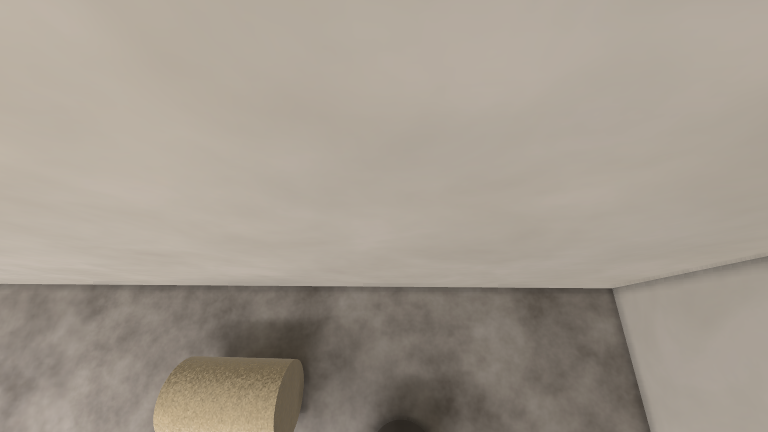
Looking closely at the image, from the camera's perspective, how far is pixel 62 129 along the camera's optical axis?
1.063 ft

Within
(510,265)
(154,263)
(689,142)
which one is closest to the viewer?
(689,142)

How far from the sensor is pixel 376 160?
371mm

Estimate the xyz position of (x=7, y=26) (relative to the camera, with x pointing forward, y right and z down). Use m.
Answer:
(0.212, -0.279, -0.140)

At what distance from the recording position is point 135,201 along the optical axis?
0.509 meters

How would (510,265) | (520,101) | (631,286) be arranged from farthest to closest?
(631,286) → (510,265) → (520,101)

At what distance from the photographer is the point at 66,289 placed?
5.208 feet

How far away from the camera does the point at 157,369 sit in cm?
139.4

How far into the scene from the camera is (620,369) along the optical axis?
4.072 ft

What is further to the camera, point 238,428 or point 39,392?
point 39,392

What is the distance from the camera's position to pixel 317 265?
99.6cm

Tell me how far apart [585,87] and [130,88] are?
0.415 metres

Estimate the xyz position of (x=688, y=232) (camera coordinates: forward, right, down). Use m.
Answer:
(0.608, 0.645, 0.035)

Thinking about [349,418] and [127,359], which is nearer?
[349,418]

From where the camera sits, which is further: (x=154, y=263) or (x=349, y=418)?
(x=349, y=418)

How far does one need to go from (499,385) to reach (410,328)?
446 millimetres

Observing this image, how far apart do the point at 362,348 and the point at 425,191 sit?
3.721 ft

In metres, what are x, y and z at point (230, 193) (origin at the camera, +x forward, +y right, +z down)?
(0.471, -0.252, -0.037)

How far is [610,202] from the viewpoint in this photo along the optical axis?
47.7 centimetres

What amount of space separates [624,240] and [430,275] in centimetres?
62.7

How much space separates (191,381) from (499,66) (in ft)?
4.683

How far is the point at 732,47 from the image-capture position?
0.217 meters

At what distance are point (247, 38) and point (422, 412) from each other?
1.447 metres
